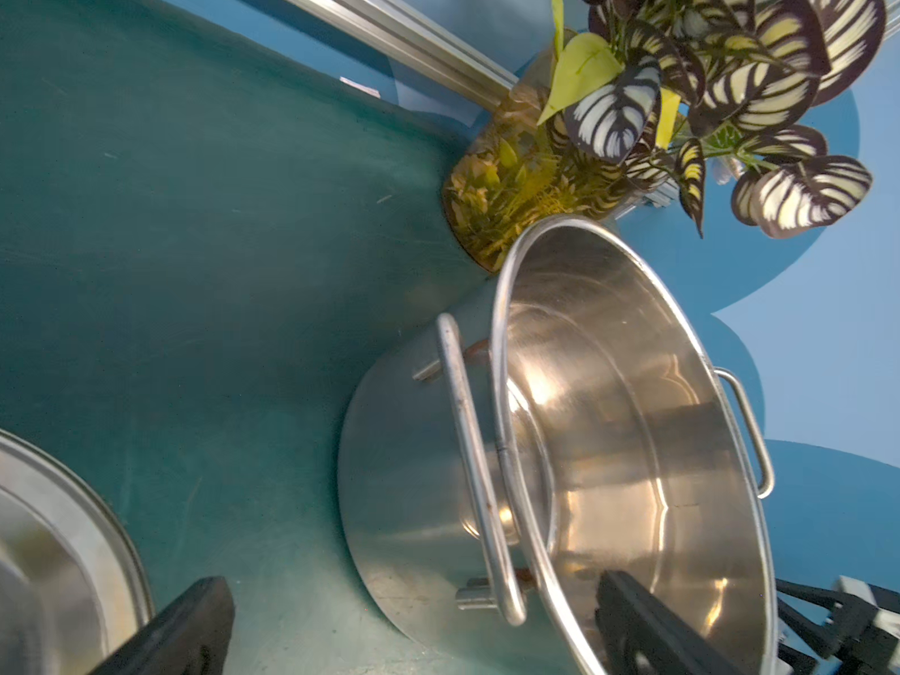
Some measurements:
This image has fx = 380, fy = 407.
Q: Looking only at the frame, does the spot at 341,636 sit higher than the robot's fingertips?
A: No.
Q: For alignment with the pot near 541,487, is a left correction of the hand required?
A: No
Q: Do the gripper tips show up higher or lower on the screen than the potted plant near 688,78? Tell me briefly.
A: In the 2D image, the gripper tips appear lower than the potted plant near 688,78.
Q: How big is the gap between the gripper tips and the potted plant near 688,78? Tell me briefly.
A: About 0.264 m from the potted plant near 688,78.
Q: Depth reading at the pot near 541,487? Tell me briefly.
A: 0.376 m from the camera.
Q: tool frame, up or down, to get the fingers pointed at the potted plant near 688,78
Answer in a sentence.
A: Move the gripper up.
